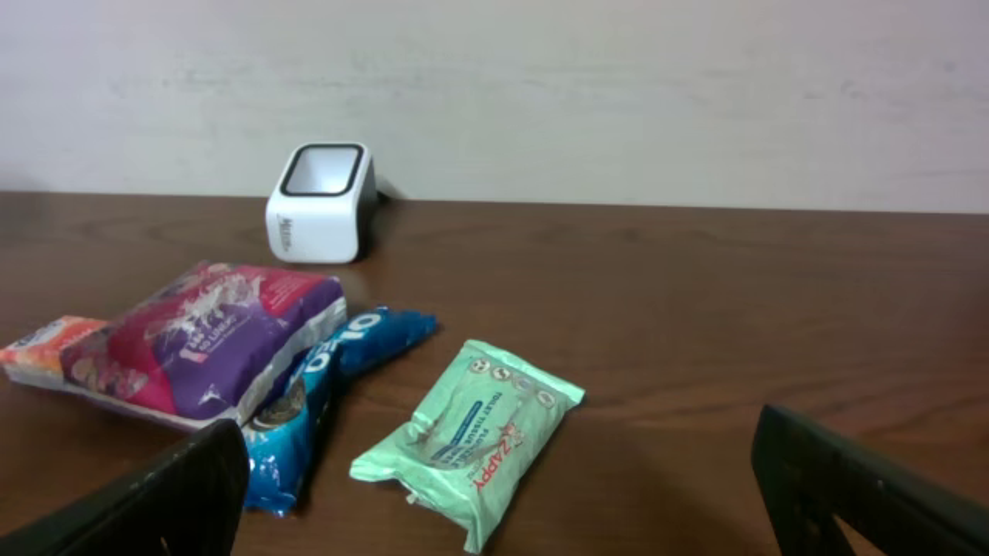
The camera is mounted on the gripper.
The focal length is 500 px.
Operator: Which way should I push the green pack to get it farther from the orange packet at pixel x=28, y=357: left or right, from the camera's view?
Robot: right
Operator: Suppose the picture is mirrored left-to-right. Is the green pack then to the left or right of the orange packet at pixel x=28, y=357?
Robot: left
